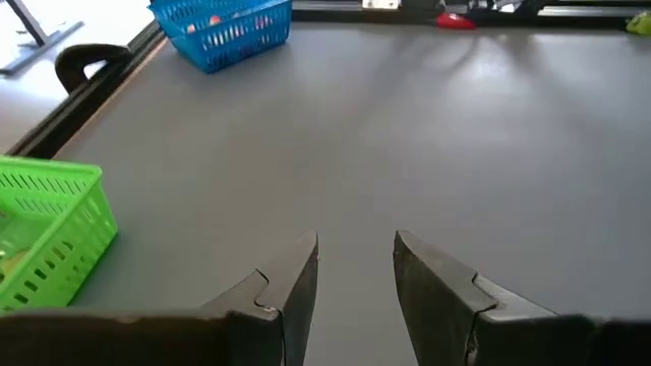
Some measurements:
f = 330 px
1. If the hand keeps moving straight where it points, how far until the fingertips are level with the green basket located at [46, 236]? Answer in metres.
about 0.06 m
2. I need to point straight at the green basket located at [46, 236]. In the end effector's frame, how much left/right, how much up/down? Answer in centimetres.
left by 17 cm and down by 3 cm
